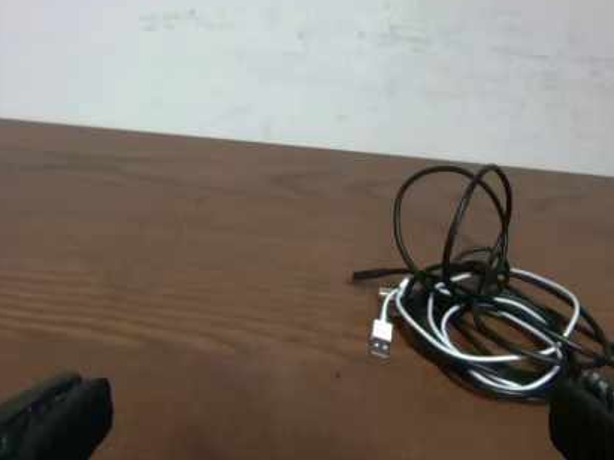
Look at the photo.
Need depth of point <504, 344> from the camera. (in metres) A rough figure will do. 0.32
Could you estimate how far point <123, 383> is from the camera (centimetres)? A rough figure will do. 29
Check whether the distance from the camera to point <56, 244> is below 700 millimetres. yes
